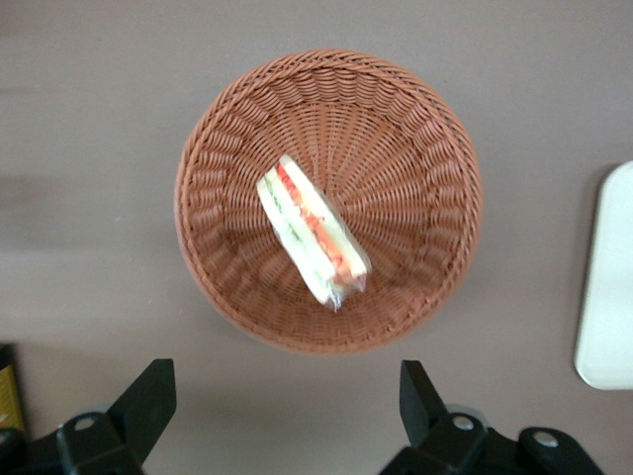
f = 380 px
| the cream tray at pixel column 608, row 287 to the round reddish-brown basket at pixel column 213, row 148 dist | 46.2 cm |
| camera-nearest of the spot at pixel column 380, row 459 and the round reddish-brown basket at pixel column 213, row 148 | the round reddish-brown basket at pixel column 213, row 148 |
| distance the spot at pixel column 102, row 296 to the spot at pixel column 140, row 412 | 38.0 cm |
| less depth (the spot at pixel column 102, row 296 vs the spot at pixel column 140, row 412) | the spot at pixel column 140, row 412 |
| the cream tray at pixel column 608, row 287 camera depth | 43.7 cm |
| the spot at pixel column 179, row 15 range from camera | 37.9 cm |
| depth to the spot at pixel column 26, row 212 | 42.3 cm |
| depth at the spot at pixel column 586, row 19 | 37.8 cm |
